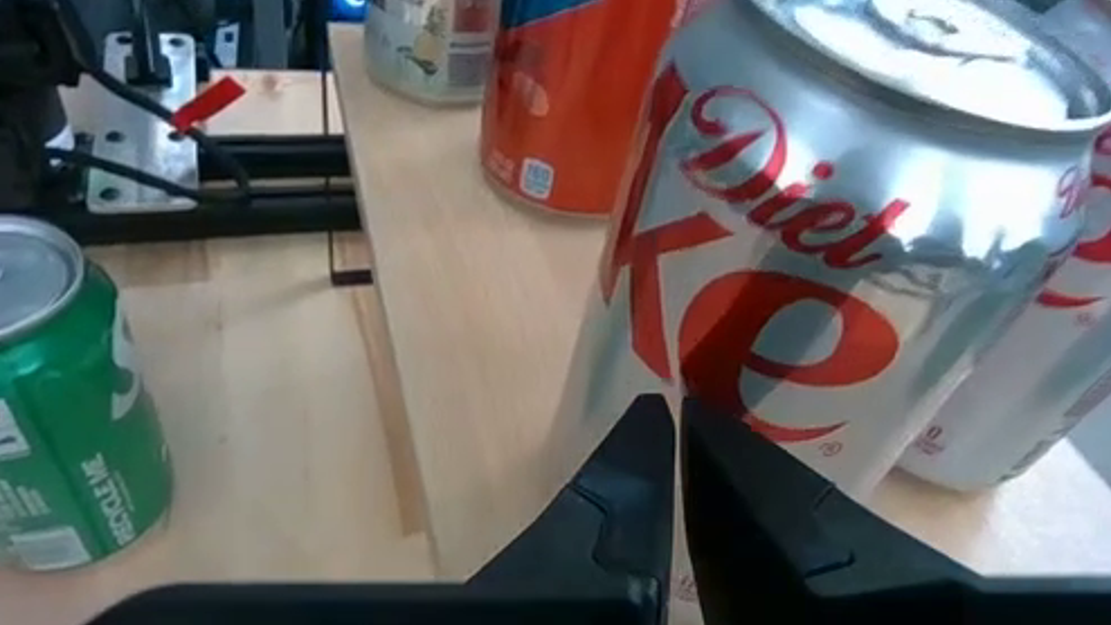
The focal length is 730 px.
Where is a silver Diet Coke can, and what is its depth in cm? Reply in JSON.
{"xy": [846, 221], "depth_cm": 9.4}
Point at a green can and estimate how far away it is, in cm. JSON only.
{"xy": [37, 450], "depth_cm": 21.7}
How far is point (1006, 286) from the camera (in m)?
0.10
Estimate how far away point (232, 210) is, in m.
0.40
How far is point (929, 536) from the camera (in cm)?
18.8
